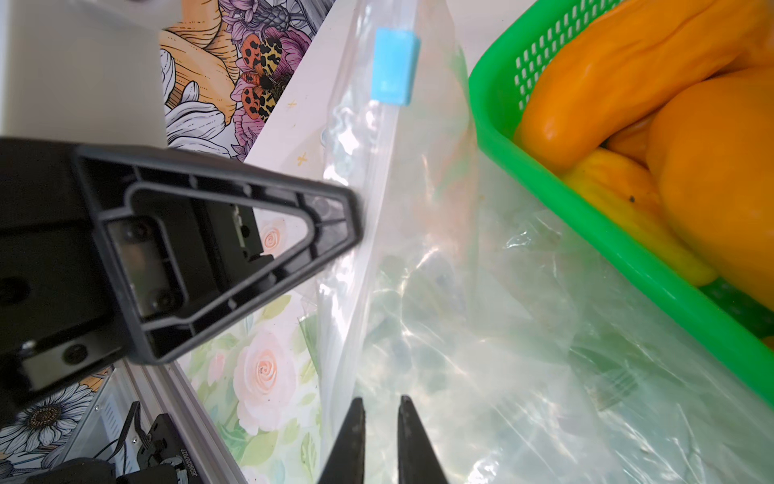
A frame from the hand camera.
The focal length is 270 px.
Q1. Is the green perforated basket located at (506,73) still farther away than 0.08 meters along the line the tool tip is pointing?
A1. Yes.

Q2. Up or down in my own frame, to aim at the green perforated basket?
A2. That's a move up.

Q3. Left or right: which way must the jaws travel to line up with the green perforated basket?
A3. My answer: right.

